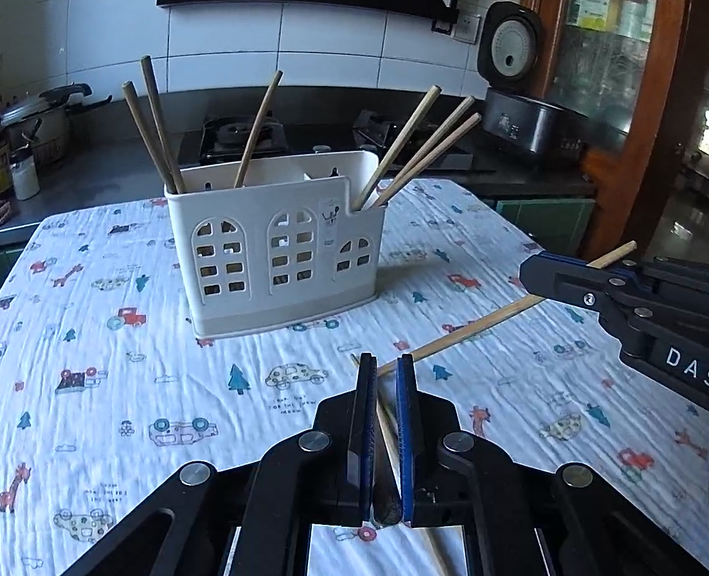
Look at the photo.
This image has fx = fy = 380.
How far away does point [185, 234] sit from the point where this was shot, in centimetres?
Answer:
about 28.0cm
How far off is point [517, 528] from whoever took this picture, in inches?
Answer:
about 2.1in
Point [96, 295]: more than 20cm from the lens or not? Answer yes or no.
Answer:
yes
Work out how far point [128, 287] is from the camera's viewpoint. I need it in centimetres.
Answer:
about 39.2cm
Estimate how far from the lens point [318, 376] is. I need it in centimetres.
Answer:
about 32.1cm
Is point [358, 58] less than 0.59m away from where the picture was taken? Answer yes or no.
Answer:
no
